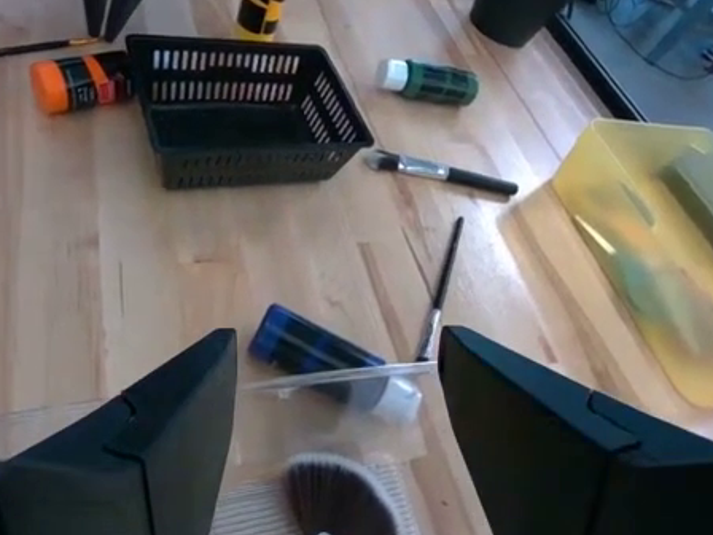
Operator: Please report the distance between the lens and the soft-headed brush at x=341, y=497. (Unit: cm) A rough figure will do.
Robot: Somewhere near 26 centimetres.
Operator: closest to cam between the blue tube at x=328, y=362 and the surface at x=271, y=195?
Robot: That would be the blue tube at x=328, y=362.
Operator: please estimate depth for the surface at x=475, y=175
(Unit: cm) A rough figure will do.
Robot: Around 47 centimetres.
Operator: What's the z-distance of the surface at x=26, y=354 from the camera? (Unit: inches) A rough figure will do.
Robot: The depth is 10 inches.
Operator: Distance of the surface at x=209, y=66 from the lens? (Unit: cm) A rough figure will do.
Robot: I'd estimate 38 centimetres.
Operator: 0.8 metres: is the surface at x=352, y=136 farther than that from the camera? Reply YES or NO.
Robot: NO
